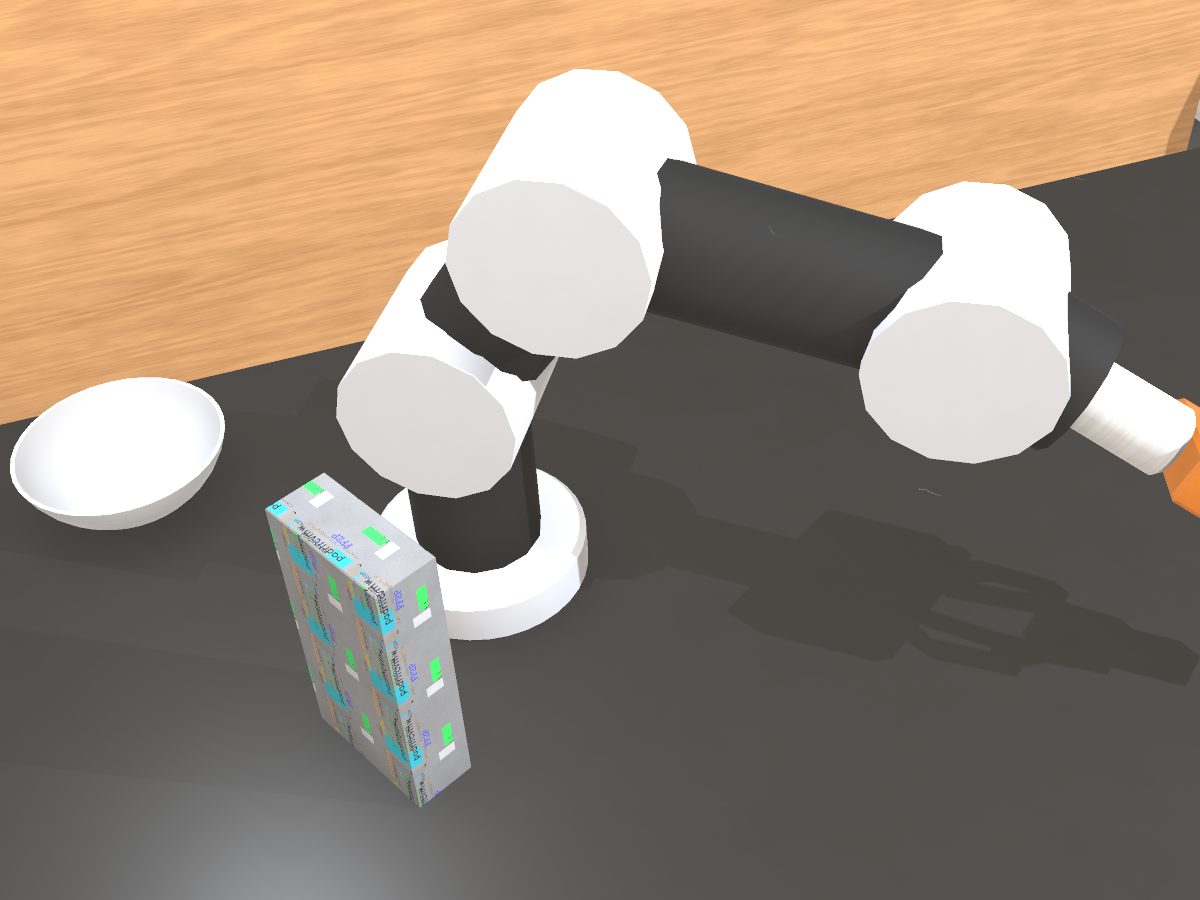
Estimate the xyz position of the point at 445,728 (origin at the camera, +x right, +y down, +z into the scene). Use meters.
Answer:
(-0.087, 0.156, 0.808)

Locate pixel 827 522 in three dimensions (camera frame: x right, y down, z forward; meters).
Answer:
(0.156, 0.050, 0.987)

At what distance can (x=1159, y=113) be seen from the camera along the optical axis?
1.444m

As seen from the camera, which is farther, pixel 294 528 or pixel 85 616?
pixel 85 616

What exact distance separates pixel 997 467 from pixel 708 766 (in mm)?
332

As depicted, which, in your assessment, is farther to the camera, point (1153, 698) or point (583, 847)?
point (1153, 698)

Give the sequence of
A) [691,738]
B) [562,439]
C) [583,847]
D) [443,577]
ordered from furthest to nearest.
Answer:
[562,439]
[443,577]
[691,738]
[583,847]

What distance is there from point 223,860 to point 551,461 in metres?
0.371

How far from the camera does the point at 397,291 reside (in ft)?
2.827

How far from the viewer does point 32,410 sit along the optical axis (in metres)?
1.237

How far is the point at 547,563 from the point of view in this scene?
921 millimetres

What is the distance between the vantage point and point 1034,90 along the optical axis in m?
1.374

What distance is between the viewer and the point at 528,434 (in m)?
0.881

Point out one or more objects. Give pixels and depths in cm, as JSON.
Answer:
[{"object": "bowl", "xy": [119, 452], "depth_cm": 106.6}]

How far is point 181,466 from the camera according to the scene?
1053mm

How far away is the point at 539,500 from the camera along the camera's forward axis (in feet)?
3.167

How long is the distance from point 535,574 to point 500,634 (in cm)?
4.4

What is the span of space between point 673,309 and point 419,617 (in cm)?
20.8
